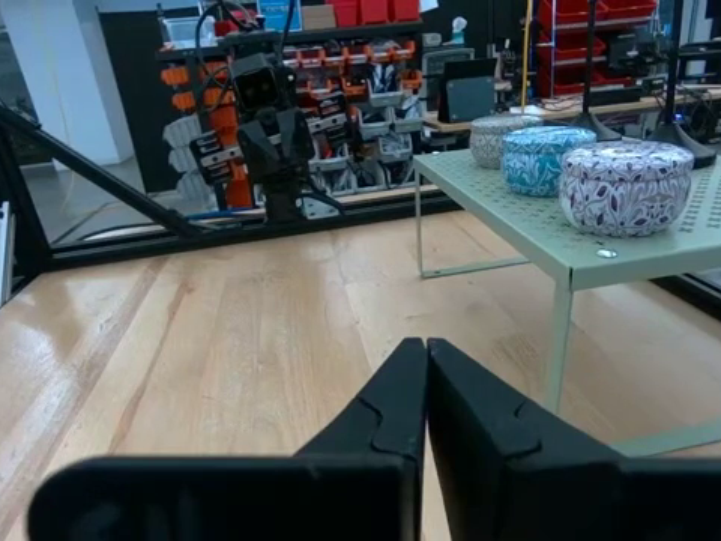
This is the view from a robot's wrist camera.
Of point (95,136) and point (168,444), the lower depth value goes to point (168,444).
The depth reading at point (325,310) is 19.7 in.
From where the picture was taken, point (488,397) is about 2.9 in away.
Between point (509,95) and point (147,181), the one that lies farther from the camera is point (147,181).
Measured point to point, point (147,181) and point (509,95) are 97.2 in apart.
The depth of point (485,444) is 2.5 in.
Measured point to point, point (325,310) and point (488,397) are 16.9 in apart.
